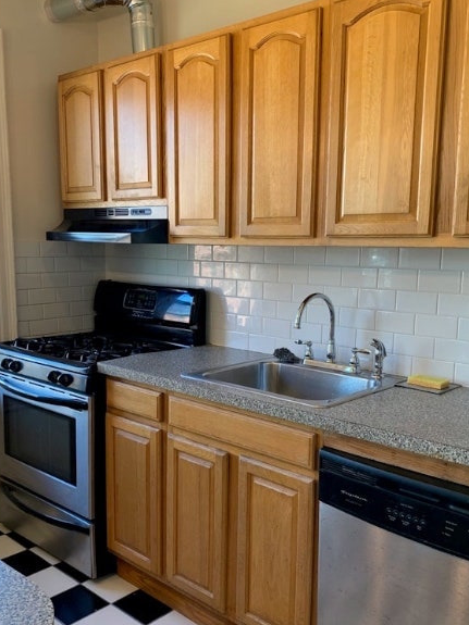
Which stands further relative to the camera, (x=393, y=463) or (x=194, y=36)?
(x=194, y=36)

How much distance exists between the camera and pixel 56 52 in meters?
3.12

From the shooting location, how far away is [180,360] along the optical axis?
254 cm

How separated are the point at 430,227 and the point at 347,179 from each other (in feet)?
1.08

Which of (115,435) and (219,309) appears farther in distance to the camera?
(219,309)

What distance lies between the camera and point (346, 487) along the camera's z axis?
1.69 metres

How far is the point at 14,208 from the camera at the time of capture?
3.01 m

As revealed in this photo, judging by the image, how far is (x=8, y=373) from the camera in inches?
110

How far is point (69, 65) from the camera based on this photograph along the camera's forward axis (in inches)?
125

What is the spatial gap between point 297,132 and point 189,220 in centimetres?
61

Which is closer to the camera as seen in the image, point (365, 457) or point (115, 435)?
point (365, 457)

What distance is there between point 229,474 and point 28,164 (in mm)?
1936

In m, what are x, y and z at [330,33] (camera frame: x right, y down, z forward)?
(0.31, -0.91, 2.03)

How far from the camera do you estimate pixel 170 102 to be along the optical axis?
2532 mm

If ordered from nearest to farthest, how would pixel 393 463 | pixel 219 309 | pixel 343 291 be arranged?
pixel 393 463 → pixel 343 291 → pixel 219 309

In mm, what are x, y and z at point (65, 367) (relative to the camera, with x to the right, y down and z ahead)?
(-703, 232, 2485)

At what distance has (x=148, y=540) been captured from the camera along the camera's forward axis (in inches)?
91.4

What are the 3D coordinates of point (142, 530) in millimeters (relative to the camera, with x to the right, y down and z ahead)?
(-369, 872, 2344)

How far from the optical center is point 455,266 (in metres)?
2.11

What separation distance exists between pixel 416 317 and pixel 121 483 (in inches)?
52.5

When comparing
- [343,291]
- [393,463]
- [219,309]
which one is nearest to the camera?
[393,463]

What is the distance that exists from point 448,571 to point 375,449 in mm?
352

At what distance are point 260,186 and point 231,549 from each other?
1319mm
